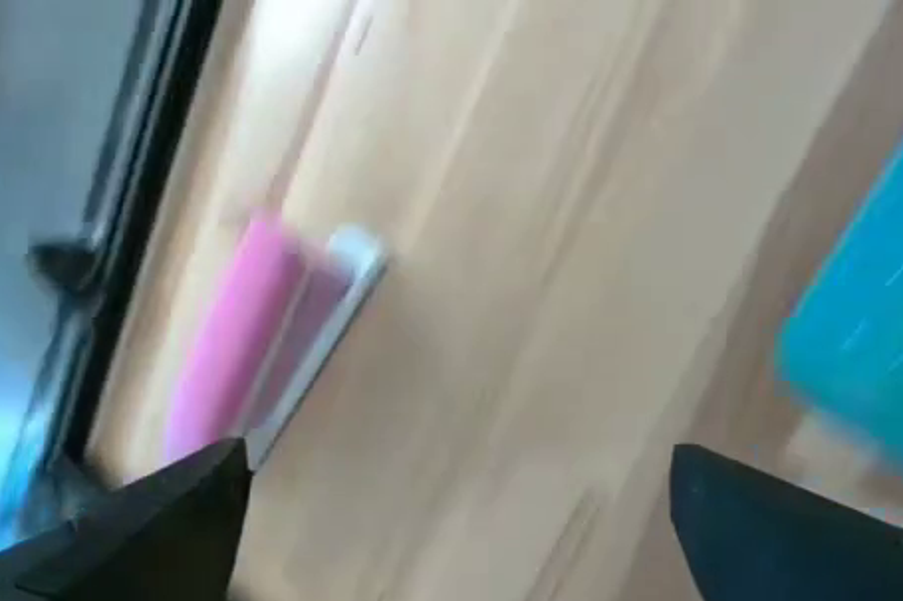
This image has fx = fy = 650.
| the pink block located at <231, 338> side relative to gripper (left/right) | left |
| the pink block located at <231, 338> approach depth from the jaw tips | 0.172 m |
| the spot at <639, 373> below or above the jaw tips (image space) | above |
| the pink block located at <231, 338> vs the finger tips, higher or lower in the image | higher |
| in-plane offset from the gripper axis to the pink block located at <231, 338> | left 0.091 m, down 0.031 m |
